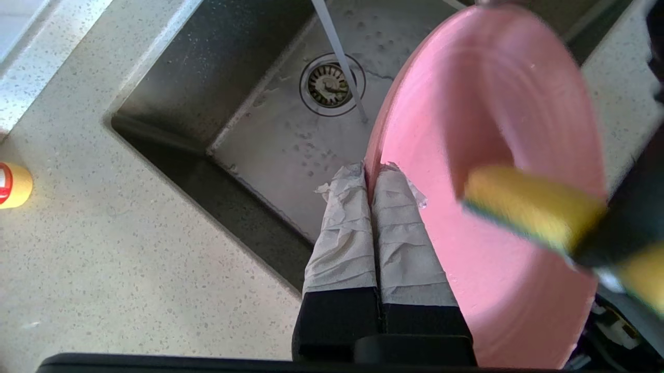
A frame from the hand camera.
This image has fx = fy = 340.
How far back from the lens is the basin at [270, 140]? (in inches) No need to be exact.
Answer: 25 inches
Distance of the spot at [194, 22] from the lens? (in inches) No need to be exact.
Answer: 17 inches
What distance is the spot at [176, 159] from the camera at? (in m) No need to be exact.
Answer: 0.50 metres
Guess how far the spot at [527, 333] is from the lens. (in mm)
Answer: 195 millimetres
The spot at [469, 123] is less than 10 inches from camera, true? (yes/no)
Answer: Yes
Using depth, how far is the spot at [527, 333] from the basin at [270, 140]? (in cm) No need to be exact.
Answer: 53 centimetres
